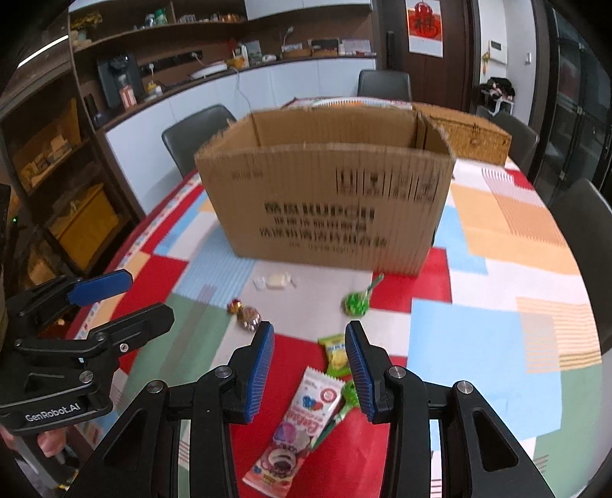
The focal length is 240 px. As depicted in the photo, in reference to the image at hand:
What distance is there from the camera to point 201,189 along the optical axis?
0.456 metres

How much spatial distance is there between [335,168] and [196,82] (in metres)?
1.371

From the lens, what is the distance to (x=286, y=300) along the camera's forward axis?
0.258m

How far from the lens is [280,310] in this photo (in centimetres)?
25.1

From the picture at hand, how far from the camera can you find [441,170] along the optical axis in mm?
146

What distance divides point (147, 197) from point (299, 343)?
104.5 centimetres

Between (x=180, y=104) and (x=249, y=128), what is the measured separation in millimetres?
1039

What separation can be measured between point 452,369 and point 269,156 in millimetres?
254

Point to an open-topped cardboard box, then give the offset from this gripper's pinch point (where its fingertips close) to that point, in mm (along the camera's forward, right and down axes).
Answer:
[329, 207], offset (75, 17, -86)

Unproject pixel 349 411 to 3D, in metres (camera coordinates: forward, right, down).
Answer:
(0.174, 0.035, 0.128)

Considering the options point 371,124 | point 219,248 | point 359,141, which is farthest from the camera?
point 219,248

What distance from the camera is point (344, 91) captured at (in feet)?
5.096

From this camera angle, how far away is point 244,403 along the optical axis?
0.064 metres

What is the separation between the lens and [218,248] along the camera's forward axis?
0.325 m

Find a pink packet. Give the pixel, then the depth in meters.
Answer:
(295, 429), 0.160 meters

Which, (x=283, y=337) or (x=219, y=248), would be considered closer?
(x=283, y=337)

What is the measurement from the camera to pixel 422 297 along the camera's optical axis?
0.238m

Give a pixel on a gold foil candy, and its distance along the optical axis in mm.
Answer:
[249,316], 235 mm

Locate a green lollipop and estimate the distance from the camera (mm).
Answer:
(356, 303), 222 mm

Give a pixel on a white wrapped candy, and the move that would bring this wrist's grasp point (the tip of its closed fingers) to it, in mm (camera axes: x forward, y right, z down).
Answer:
(277,280), offset (135, -37, -17)

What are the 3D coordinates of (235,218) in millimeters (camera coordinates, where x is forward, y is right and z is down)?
(245, -81, -49)

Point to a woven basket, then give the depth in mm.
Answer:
(471, 134), 394 mm

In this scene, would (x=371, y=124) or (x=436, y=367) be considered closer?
(x=436, y=367)
